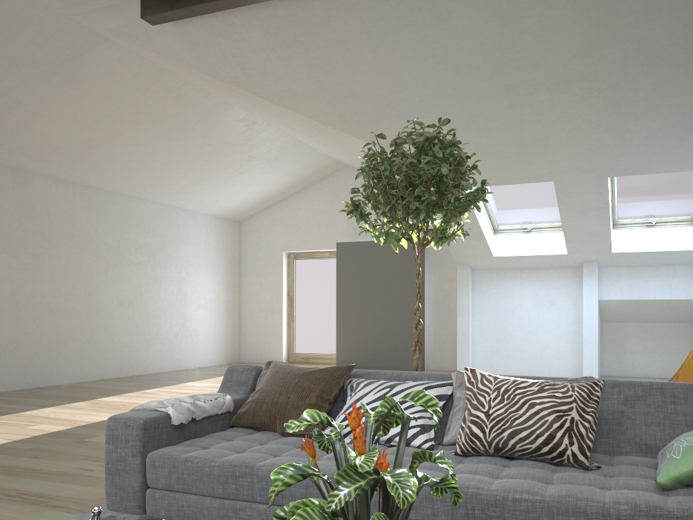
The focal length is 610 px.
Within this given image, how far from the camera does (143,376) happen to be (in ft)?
31.3

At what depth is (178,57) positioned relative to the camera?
624 cm

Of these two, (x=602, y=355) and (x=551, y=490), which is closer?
(x=551, y=490)

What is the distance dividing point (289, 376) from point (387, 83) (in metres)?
3.88

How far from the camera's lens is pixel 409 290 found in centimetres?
1038

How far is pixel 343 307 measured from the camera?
10897mm

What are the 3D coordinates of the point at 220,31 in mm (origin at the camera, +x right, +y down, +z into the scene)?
(-1129, -2051, 5816)

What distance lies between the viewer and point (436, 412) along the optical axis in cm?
119

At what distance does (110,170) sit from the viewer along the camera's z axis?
888 cm

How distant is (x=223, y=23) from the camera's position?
5.73m

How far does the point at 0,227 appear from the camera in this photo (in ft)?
25.7

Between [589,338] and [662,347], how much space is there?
143cm

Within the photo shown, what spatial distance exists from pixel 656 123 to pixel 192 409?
518 cm

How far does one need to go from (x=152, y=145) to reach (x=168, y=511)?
6.97m

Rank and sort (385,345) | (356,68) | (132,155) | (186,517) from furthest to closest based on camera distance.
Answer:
(385,345) > (132,155) > (356,68) > (186,517)

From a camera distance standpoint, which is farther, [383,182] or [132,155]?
[132,155]

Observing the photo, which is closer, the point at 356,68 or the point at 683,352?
the point at 356,68

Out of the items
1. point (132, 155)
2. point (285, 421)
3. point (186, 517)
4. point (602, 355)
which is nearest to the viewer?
point (186, 517)

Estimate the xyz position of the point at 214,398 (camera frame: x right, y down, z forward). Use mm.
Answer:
(-629, 663, 2935)

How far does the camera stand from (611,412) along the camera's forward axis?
241 centimetres

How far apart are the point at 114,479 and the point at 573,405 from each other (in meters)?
1.86

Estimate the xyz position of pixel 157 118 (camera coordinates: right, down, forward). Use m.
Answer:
(-2.36, -1.76, 8.04)

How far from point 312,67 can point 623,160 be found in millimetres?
3347
